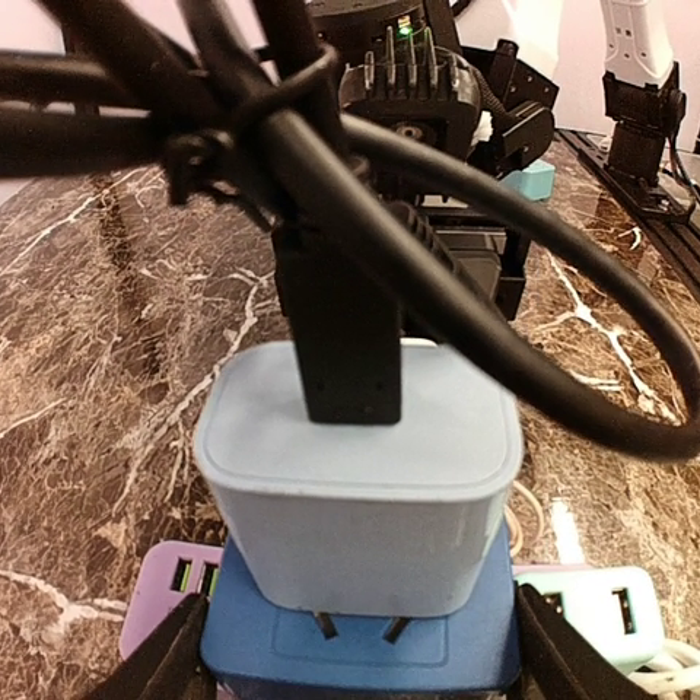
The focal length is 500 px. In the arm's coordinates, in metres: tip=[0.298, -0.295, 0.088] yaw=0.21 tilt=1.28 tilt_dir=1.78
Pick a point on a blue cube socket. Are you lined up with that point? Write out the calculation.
Blue cube socket: at (269, 652)
Spot straight below the gripper: (361, 617)
Gap right in the image ≈ -0.017 m
Gap up in the image ≈ -0.011 m
Image right, in the arm's axes = (cos(yaw), sin(yaw)) = (cos(0.21), sin(0.21)) = (0.978, 0.208)
Image up, in the arm's axes = (-sin(yaw), cos(yaw)) = (-0.208, 0.978)
Move = gap right * image right + gap up * image up = -0.017 * (0.978, 0.208) + (-0.011) * (-0.208, 0.978) = (-0.014, -0.014) m
Target = tip + move = (0.298, -0.295) + (-0.014, -0.014) = (0.284, -0.309) m
Distance to move = sqrt((-0.014)^2 + (-0.014)^2) = 0.01980 m
Lined up (within 0.02 m)? 0.01980 < 0.02, so yes
